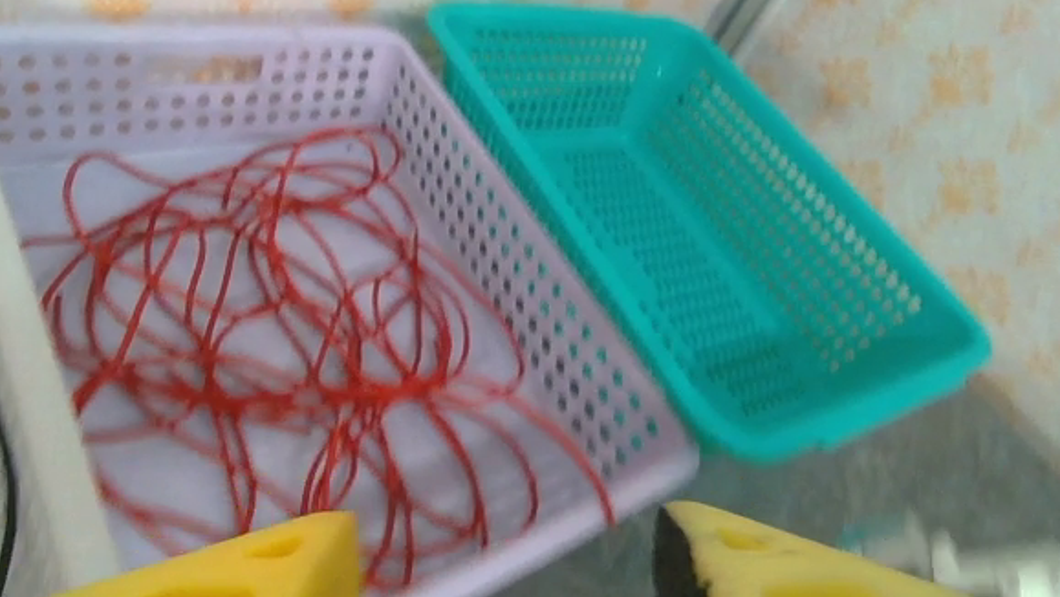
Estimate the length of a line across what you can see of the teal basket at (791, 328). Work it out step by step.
True size ≈ 35.7 cm
Edge pixels: (484, 3), (880, 423)
Apparent size = √((880 - 484)² + (423 - 3)²) = 577 px
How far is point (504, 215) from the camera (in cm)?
41.6
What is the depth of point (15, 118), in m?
0.376
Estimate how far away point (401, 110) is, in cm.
48.4
